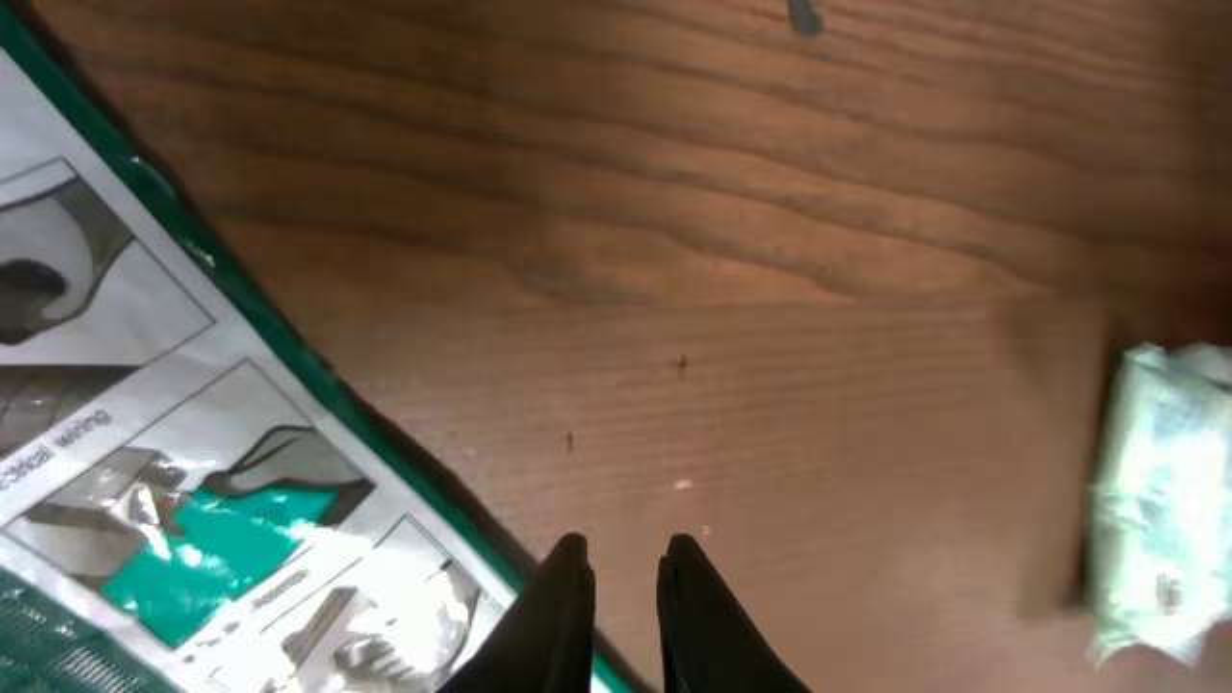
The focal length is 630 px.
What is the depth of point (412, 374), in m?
0.149
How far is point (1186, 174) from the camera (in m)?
0.255
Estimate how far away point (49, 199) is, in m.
0.113
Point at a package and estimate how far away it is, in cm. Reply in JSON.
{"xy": [1161, 503], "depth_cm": 24.6}
